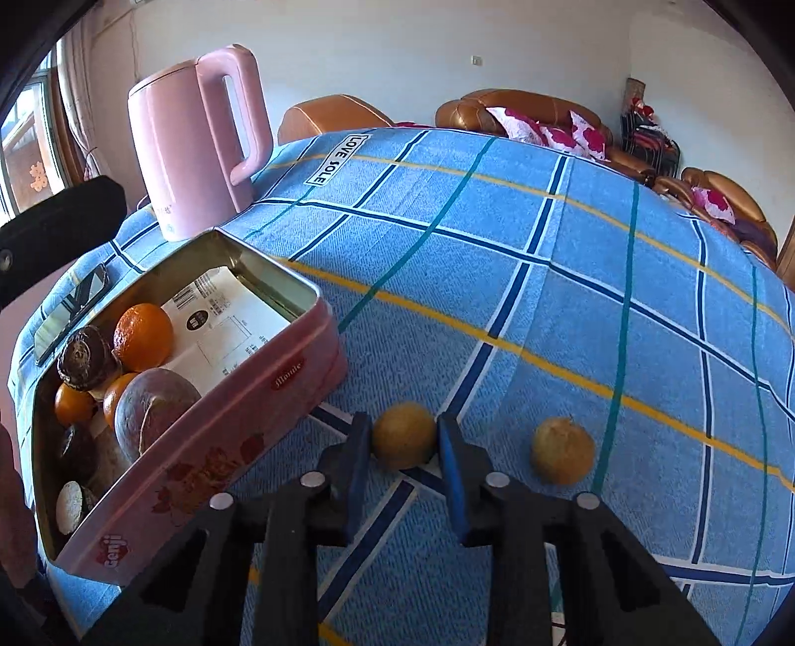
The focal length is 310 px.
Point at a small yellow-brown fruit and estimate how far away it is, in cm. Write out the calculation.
Position in the image: (404, 441)
Endpoints: (399, 402), (409, 469)
Size in the image = sqrt((409 - 399)^2 + (469 - 402)^2) = 68 px
Physical size ≈ 2.6 cm
Depth = focal length * physical size / size in the image = 310 * 2.6 / 68 = 11.9 cm
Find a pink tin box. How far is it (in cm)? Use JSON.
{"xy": [239, 418], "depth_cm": 10.2}
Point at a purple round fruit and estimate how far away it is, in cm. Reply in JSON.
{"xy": [154, 403], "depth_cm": 8.6}
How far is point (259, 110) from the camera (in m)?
0.213
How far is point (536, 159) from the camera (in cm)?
23.3
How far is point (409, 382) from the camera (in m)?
0.145
